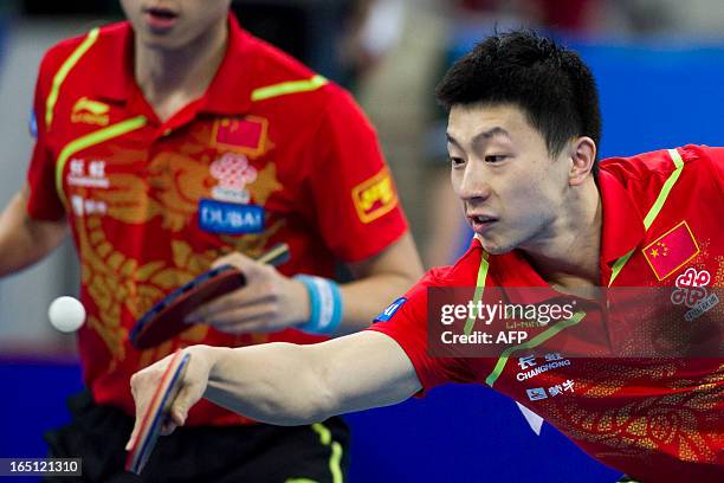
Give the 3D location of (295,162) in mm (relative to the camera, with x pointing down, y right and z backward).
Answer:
(-203, -172, -7836)

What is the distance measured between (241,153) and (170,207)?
0.76ft

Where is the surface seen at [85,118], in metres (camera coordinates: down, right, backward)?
(-0.33, -0.74, -8.18)

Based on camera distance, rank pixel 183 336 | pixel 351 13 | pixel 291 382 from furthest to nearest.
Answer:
pixel 351 13, pixel 183 336, pixel 291 382

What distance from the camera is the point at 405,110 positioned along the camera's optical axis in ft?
38.9

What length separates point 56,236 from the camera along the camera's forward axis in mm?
8766

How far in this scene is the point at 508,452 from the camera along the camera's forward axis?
852cm

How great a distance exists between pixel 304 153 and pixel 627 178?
124cm

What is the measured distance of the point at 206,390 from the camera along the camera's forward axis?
5.87m

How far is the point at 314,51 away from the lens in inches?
504

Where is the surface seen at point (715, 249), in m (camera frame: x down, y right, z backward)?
(0.02, 0.78, -6.67)

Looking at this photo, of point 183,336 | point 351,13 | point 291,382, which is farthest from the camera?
point 351,13

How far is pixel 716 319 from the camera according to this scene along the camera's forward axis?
6.78 meters

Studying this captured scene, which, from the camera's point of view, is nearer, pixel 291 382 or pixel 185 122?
pixel 291 382

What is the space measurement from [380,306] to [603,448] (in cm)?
103

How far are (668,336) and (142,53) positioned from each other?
6.85 feet

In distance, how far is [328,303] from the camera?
7.55 meters

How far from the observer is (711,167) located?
6738 millimetres

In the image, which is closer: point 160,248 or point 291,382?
point 291,382

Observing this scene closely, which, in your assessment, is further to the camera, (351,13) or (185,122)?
(351,13)

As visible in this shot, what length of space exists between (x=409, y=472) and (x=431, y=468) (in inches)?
2.9

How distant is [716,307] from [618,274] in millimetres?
282

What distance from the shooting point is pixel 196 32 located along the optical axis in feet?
26.0
